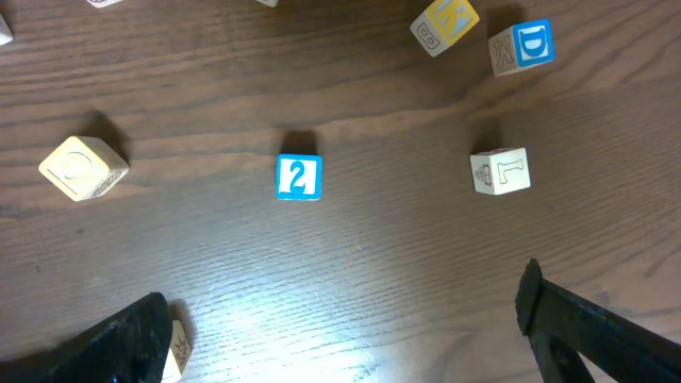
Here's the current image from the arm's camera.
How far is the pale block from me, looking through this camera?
The pale block lies at roughly 20.9 centimetres from the camera.

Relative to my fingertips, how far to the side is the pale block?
The side offset from the fingertips to the pale block works out to 15.5 centimetres to the left.

